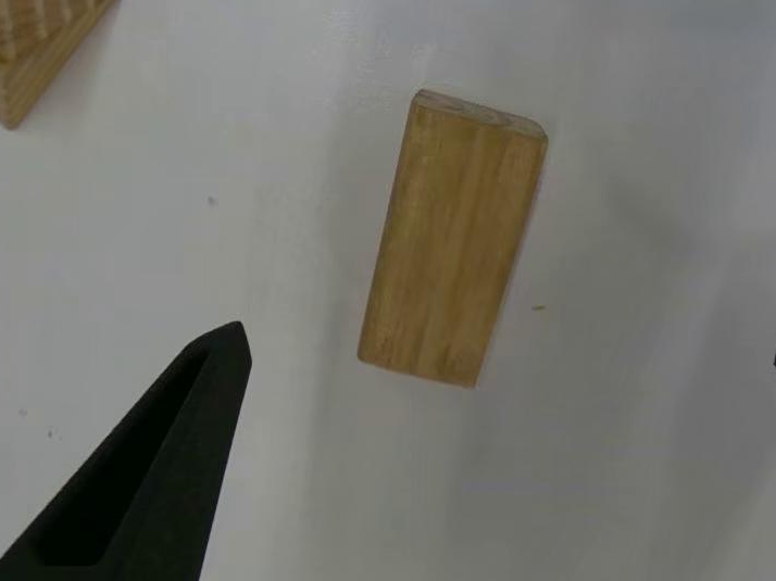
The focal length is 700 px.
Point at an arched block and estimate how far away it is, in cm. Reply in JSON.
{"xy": [453, 238], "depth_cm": 15.2}
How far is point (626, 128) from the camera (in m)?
0.169
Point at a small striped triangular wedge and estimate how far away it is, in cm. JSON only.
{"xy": [8, 29], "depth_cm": 14.7}
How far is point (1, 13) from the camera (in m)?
0.146
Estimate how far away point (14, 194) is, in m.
0.181
